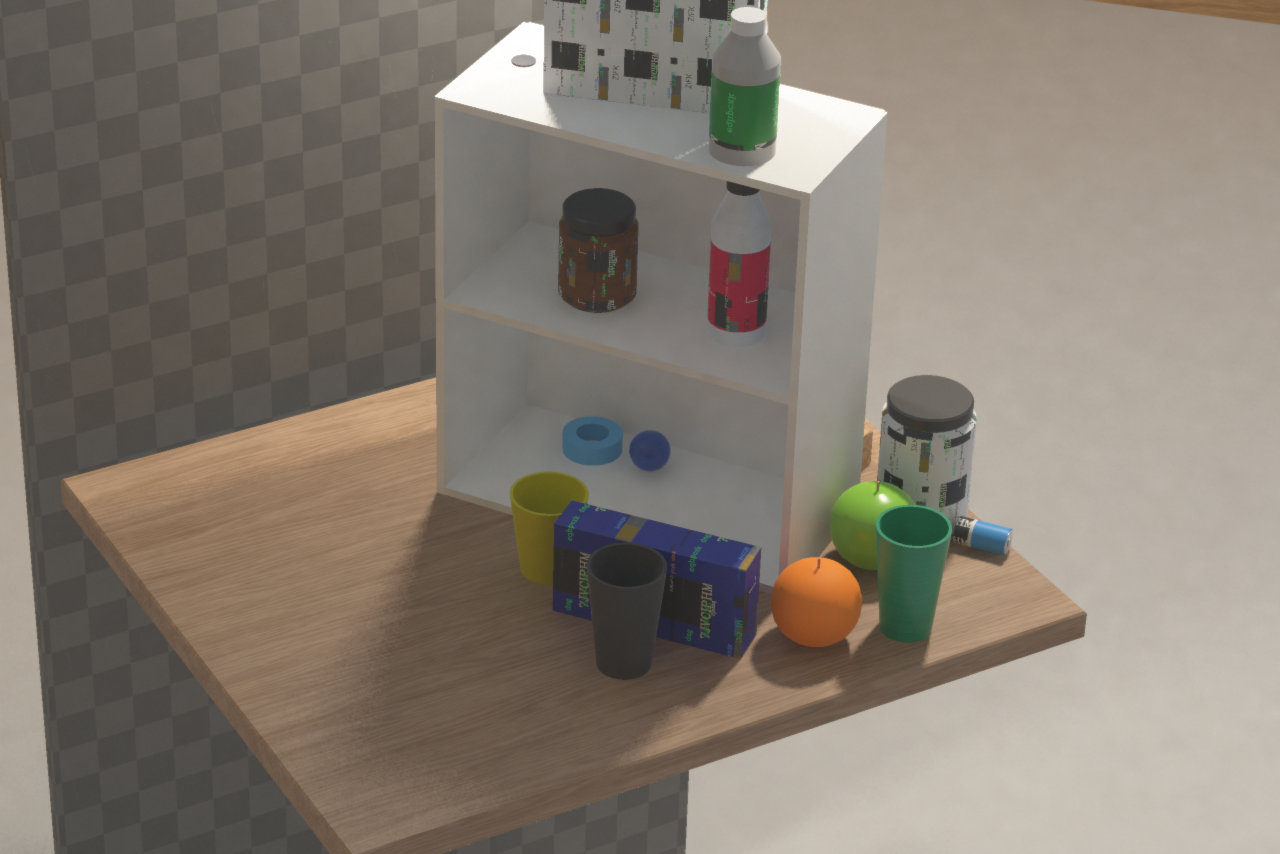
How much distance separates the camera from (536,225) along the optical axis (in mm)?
3369

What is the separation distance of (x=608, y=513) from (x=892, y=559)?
0.845 ft

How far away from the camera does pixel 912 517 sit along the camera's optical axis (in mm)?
3176

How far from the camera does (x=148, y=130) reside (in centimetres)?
329.4

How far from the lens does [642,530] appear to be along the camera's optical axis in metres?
3.15

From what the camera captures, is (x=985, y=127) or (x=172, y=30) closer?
(x=172, y=30)

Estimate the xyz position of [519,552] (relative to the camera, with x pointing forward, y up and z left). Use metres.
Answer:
(3.244, -0.115, 0.110)

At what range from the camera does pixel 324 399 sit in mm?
3556

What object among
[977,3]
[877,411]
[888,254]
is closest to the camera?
[877,411]

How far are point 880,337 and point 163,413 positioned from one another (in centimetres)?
197.8

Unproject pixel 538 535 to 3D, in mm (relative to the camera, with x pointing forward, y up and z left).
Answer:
(3209, -98, 92)

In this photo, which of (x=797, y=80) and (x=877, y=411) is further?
(x=797, y=80)

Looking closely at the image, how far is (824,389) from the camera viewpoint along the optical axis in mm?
3181

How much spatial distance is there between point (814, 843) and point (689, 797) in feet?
0.56

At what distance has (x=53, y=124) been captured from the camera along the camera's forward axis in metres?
3.24

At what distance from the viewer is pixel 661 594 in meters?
3.09

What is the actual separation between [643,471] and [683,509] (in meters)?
0.07
